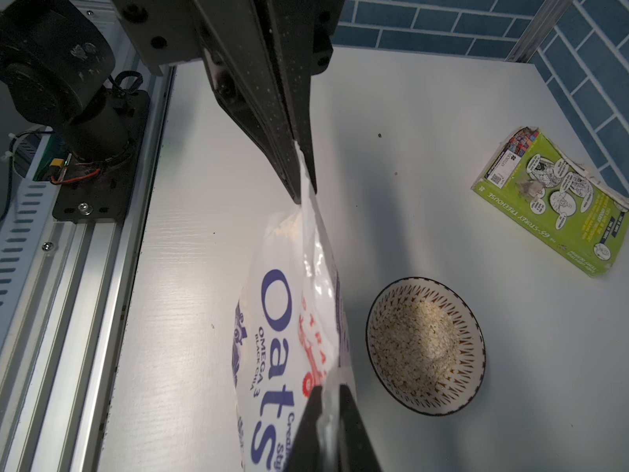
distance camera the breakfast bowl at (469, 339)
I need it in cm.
~26.2 centimetres
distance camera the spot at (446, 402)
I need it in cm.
~23.6 centimetres
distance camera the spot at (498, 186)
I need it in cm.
~35.8 centimetres
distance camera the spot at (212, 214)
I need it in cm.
~33.5 centimetres
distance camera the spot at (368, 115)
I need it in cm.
~43.8 centimetres
